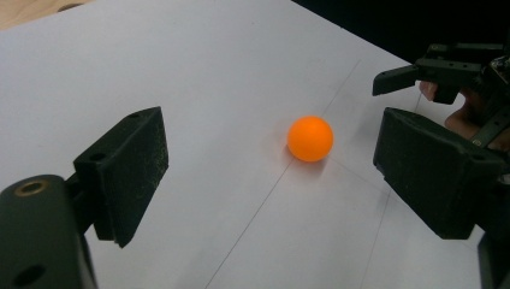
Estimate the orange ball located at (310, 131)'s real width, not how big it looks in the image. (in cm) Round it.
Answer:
Probably around 4 centimetres.
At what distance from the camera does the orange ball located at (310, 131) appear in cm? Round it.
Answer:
22 centimetres from the camera.
